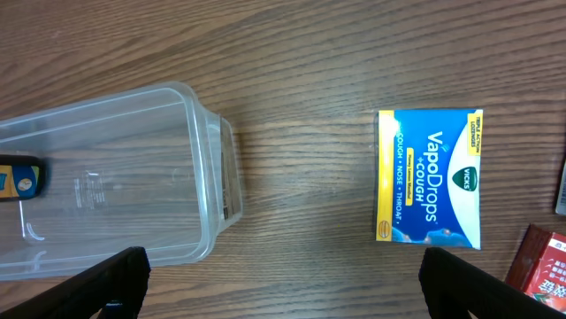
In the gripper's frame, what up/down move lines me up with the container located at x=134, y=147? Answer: Down: 55 mm.
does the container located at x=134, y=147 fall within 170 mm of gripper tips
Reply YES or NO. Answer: NO.
